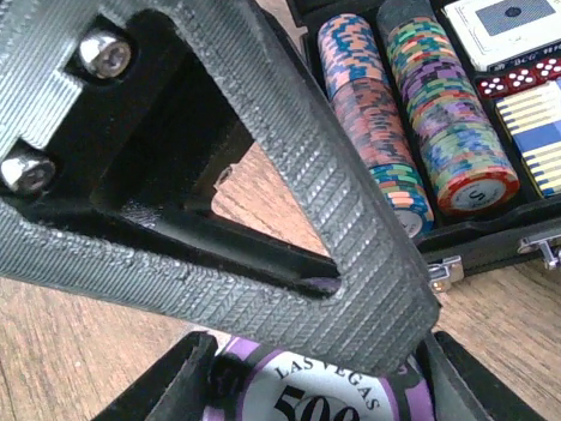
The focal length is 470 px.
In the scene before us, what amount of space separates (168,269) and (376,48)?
10.75 inches

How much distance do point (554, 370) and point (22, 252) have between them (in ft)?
0.696

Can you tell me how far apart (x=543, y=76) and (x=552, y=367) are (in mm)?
158

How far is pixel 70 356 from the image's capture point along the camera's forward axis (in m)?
0.311

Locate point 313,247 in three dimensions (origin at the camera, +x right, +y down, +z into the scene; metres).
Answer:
(0.020, 0.022, 0.280)

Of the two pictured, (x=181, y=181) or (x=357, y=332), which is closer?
(x=357, y=332)

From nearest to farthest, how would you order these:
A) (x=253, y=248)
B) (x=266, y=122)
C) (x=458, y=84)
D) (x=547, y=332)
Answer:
(x=266, y=122) < (x=253, y=248) < (x=547, y=332) < (x=458, y=84)

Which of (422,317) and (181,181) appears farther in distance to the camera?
(181,181)

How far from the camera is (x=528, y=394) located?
198 millimetres

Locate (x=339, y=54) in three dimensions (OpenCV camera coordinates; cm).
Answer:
(3.8, -10.0, 29.4)

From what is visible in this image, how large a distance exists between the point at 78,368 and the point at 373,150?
0.226 m

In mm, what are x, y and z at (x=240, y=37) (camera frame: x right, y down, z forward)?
(-6, -24, 65)

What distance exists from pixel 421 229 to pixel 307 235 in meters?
0.077

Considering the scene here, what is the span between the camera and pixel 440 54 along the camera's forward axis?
0.262m

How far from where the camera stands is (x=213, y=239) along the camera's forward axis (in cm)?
10.9

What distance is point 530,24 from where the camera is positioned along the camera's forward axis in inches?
10.53

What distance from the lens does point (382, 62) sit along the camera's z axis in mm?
300

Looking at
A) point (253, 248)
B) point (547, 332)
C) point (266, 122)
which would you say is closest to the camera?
point (266, 122)

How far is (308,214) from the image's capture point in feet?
0.227

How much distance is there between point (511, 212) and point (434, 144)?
52 millimetres

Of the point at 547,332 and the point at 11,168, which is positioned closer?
the point at 11,168

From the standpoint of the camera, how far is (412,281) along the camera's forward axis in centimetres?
7.0

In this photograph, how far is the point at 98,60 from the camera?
0.068 m
